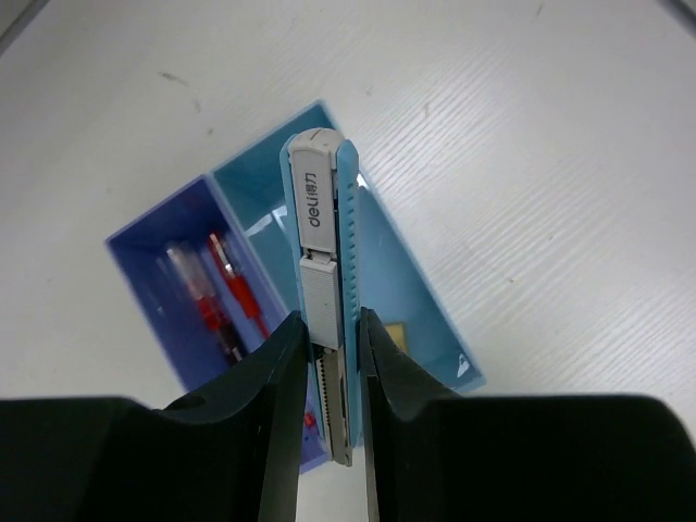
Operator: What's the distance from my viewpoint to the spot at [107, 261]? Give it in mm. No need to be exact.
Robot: 323 mm
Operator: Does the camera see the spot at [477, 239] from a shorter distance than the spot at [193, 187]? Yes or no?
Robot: no
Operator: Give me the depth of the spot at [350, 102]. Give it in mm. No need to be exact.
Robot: 289 mm
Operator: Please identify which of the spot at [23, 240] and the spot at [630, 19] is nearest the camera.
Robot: the spot at [630, 19]
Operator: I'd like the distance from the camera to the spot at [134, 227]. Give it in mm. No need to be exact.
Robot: 241 mm
